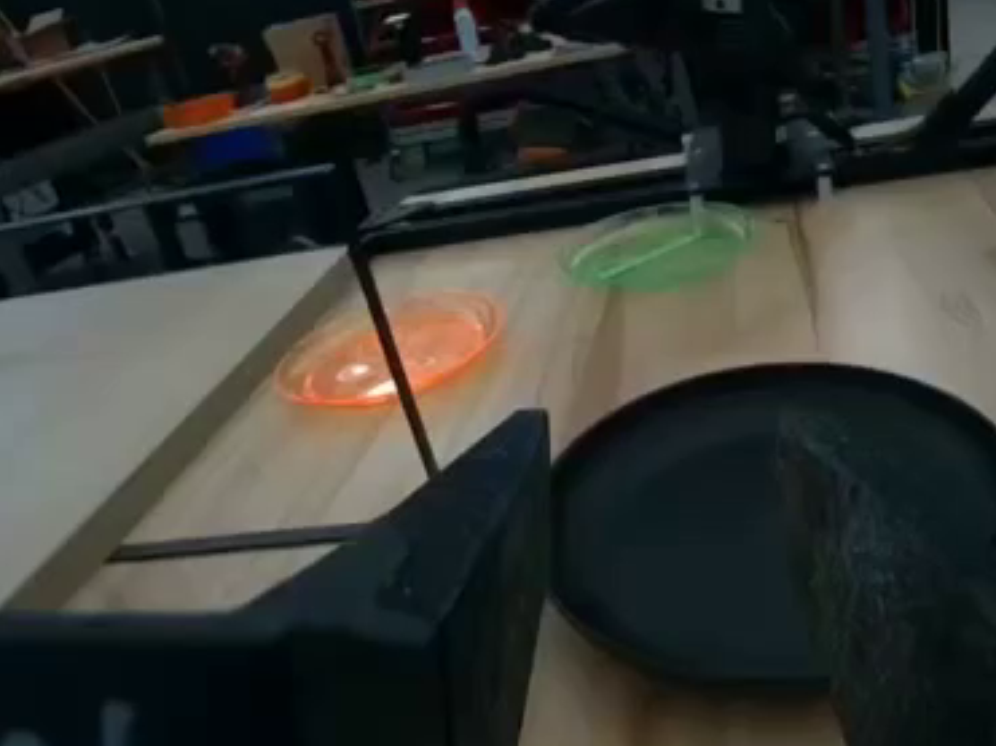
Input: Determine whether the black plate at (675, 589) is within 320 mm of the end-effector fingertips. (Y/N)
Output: Y.
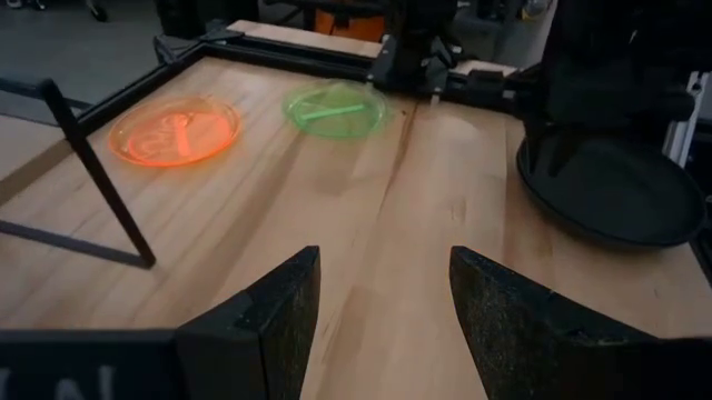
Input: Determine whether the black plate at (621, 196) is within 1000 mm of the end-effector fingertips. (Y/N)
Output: Y.
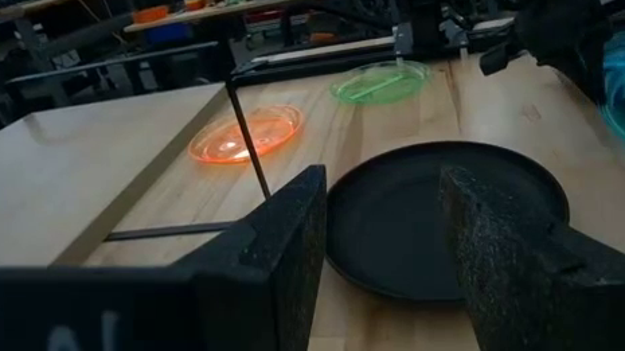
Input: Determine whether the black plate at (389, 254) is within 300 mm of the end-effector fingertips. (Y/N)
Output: Y.
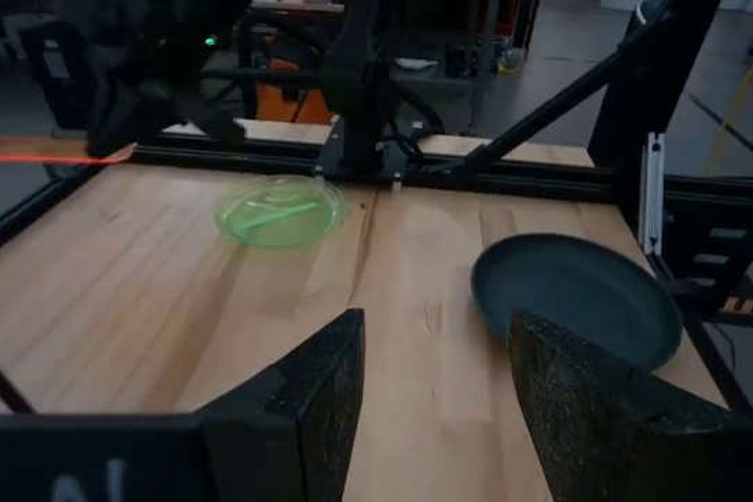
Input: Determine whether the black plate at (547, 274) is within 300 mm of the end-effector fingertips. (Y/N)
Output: N.
